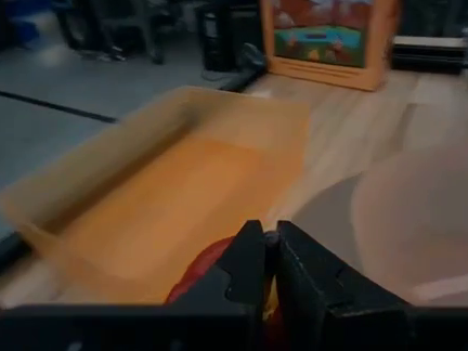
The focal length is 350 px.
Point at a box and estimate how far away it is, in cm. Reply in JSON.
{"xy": [329, 18], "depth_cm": 49.7}
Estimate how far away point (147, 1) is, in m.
3.557
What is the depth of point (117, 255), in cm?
30.8
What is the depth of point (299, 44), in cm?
55.4
